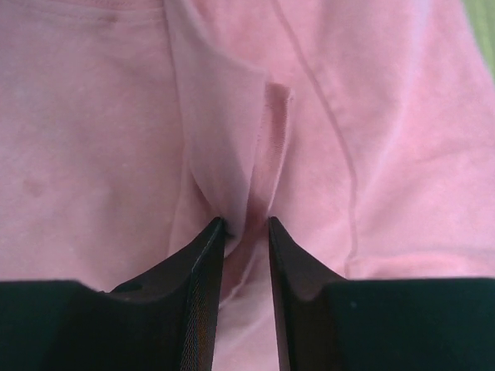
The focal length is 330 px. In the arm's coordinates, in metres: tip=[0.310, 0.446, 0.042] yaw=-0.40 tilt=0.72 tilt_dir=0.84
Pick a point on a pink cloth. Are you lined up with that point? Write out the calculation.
Pink cloth: pixel (245, 189)
Where the gripper would land if it went straight down: (244, 222)
Gap right in the image ≈ 0.001 m
Gap up in the image ≈ 0.017 m
Image right, in the arm's axes = (cos(yaw), sin(yaw)) = (cos(-0.40), sin(-0.40)) = (0.921, -0.389)
Image up, in the arm's axes = (-sin(yaw), cos(yaw)) = (0.389, 0.921)
Move = gap right * image right + gap up * image up = 0.001 * (0.921, -0.389) + 0.017 * (0.389, 0.921) = (0.008, 0.015) m
Goal = tip + move = (0.310, 0.446) + (0.008, 0.015) = (0.318, 0.461) m
Distance to move = sqrt(0.008^2 + 0.015^2) = 0.017 m
Lined up (within 0.02 m)? 0.017 < 0.02, so yes
